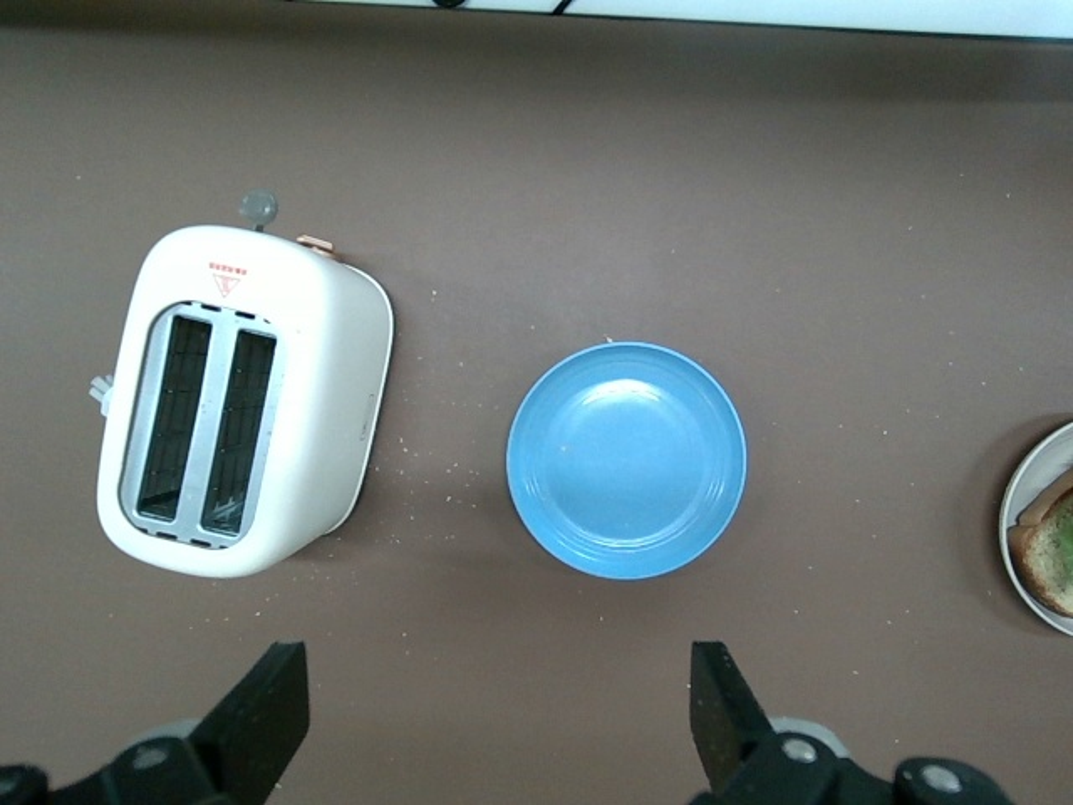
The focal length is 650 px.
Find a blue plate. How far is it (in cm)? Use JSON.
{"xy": [627, 436], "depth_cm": 55.5}
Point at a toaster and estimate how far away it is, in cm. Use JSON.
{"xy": [243, 393], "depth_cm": 42.9}
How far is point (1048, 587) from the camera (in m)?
0.54
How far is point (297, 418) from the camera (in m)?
0.40
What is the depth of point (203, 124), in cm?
54.9
